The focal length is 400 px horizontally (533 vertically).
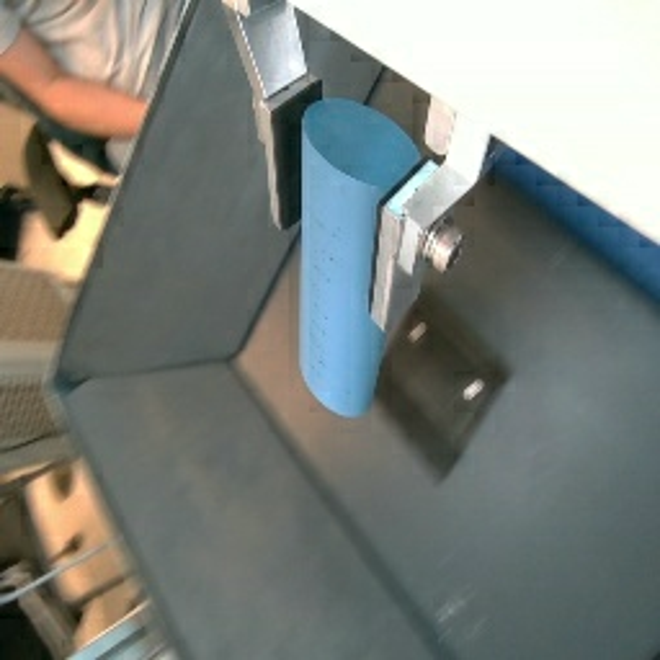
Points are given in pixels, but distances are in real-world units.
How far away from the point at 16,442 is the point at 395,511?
4.177ft

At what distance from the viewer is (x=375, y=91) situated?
49.8 centimetres

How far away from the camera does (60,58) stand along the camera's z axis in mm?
812

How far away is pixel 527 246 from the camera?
415 millimetres

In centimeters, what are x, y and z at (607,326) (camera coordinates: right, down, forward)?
(27.2, -0.3, 38.1)

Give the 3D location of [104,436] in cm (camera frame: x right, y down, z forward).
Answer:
(-28.4, 10.5, 51.9)

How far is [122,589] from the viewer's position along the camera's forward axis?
127.9cm

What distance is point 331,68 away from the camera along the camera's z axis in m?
0.480

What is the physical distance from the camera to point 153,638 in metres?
0.459

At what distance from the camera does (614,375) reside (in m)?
0.377

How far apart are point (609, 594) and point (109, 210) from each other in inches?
24.56

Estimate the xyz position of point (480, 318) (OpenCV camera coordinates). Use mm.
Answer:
(171, -9, 433)

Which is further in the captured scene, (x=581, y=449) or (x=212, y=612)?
(x=212, y=612)

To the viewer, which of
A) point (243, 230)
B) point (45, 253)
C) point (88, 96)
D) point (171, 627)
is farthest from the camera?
point (45, 253)

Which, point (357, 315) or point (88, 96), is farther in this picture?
point (88, 96)

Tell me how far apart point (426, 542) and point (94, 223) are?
79.48 inches

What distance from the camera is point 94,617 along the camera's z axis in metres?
1.225

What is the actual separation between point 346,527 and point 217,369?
0.799 feet

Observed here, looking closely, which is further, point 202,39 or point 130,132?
point 130,132

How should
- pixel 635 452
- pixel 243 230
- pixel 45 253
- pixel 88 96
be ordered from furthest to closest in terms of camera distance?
1. pixel 45 253
2. pixel 88 96
3. pixel 243 230
4. pixel 635 452

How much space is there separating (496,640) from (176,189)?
0.528 m

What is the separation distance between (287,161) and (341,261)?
1.43 inches

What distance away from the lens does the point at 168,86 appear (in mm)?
464
